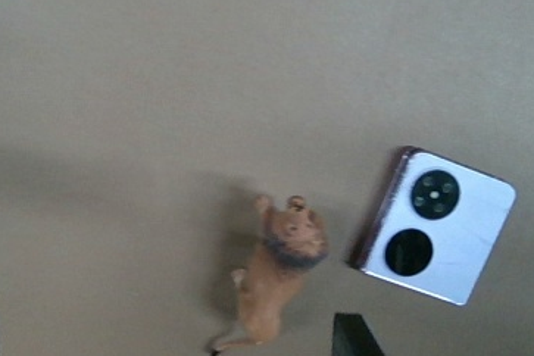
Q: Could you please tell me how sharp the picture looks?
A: Somewhat soft and blurry
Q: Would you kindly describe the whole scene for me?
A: A brown toy lion with a dark mane lies on a plain greyish-brown surface. To its right is a pale, squarish folding phone with two round black circles on its cover. A small dark shape pokes in at the bottom edge.
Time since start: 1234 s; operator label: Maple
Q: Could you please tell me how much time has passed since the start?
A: 1234 seconds have passed since the start.
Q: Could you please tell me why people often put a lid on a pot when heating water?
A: A lid keeps the heat in, so the water boils sooner.
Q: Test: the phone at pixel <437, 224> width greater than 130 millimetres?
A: no
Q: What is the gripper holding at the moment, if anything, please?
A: Nothing that can be seen
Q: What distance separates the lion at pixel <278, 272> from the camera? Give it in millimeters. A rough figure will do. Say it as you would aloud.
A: three hundred five millimetres
